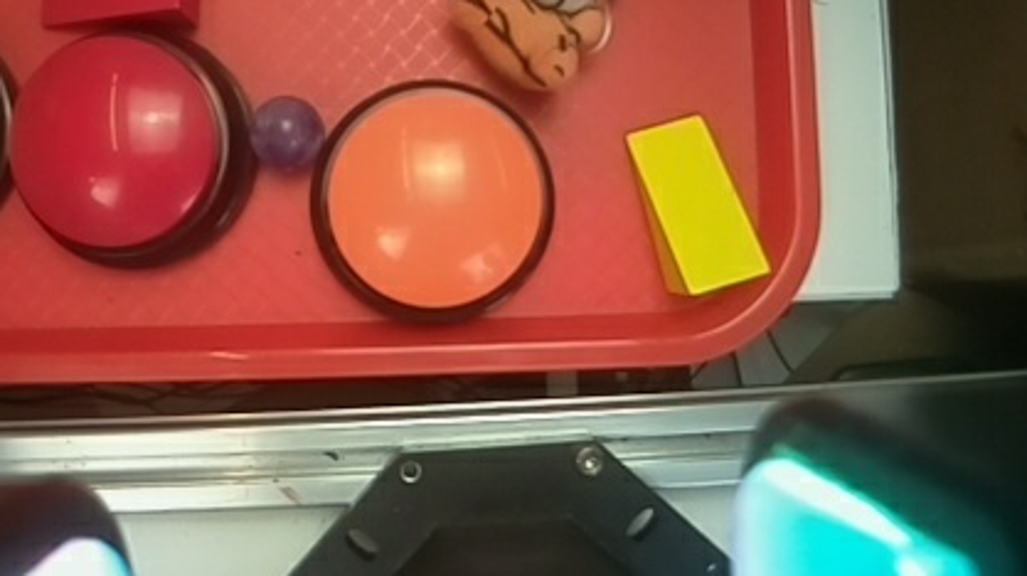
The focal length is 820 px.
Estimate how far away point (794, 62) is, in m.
0.292
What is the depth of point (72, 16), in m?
0.294
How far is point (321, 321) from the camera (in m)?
0.299
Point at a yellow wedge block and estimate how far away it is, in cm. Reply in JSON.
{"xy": [695, 205], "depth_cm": 28.7}
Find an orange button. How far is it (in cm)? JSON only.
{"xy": [429, 193], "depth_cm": 27.1}
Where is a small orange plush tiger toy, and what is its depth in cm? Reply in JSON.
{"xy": [540, 11], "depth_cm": 27.7}
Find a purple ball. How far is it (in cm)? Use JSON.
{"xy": [286, 134], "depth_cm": 28.2}
